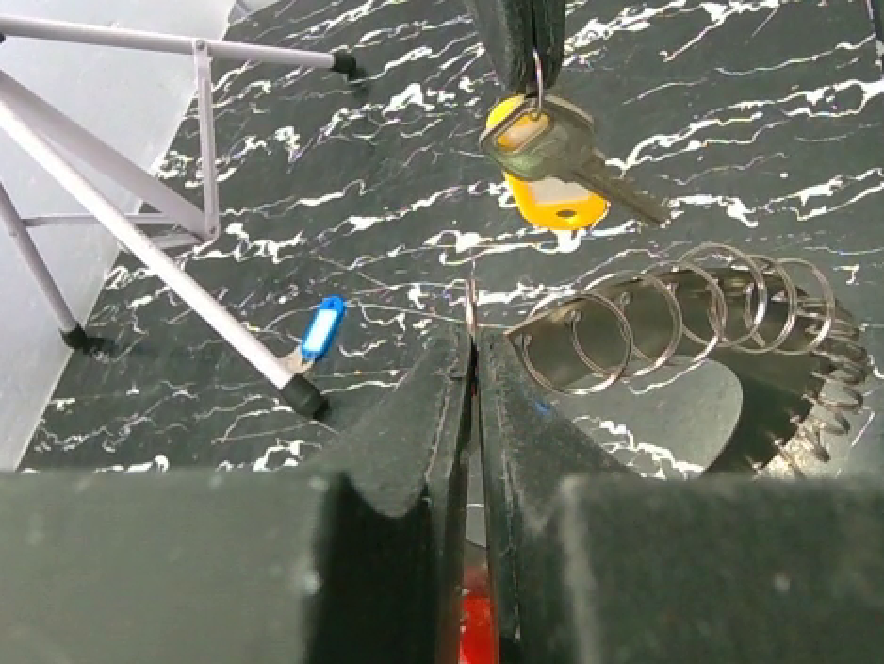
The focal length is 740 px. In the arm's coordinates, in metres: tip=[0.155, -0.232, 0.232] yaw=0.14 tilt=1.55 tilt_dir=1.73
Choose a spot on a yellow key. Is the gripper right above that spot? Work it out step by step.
Yellow key: pixel (549, 202)
Where the gripper would land: (759, 589)
Error right in the image ≈ 0.013 m, after correcting for the viewing angle (in raw pixels, the point is left of the landing spot)
Error up in the image ≈ 0.042 m
Image right, in the arm's axes = (cos(yaw), sin(yaw)) = (cos(0.14), sin(0.14)) = (0.990, 0.140)
Image up, in the arm's axes = (-sin(yaw), cos(yaw)) = (-0.140, 0.990)
Move = error right · image right + error up · image up = 0.013 · (0.990, 0.140) + 0.042 · (-0.140, 0.990) = (0.007, 0.043) m
Target = tip + move = (0.155, -0.232) + (0.007, 0.043) = (0.162, -0.189) m
Length of the move = √(0.007² + 0.043²) = 0.044 m
Lined up (within 0.02 m)? 0.044 ≥ 0.02, so no
